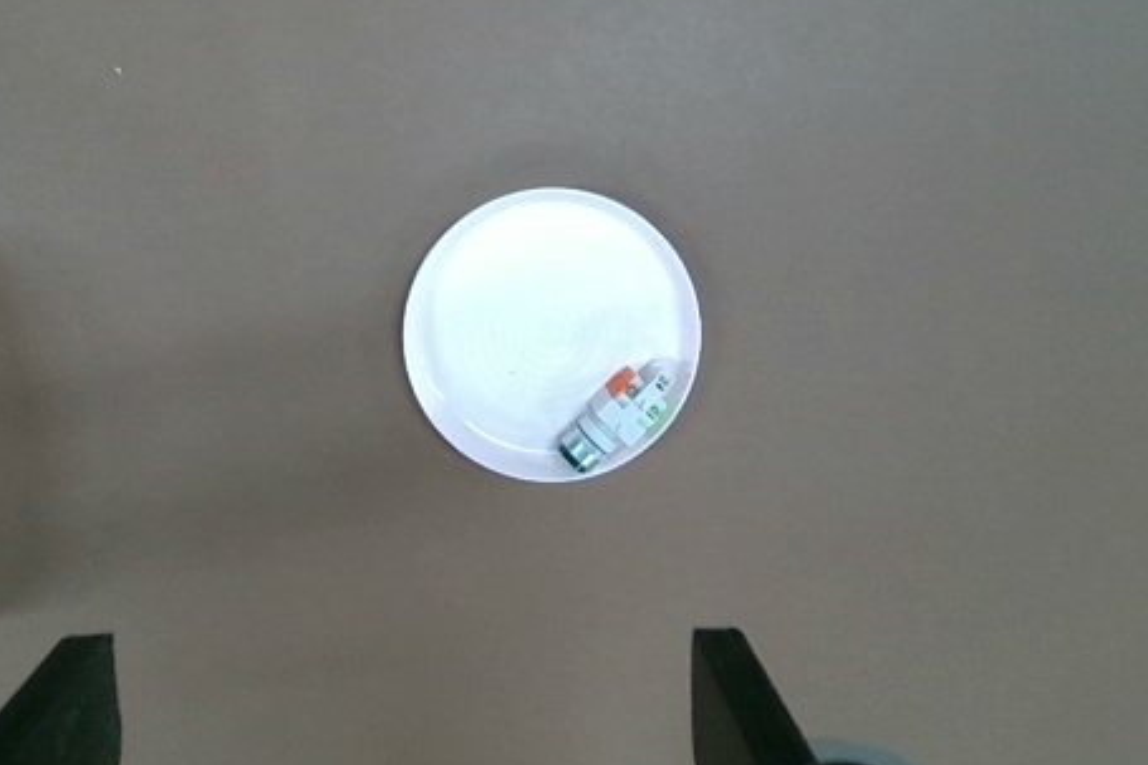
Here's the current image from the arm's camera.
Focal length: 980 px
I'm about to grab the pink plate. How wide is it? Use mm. About 186 millimetres
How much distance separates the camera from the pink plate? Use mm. About 620 millimetres
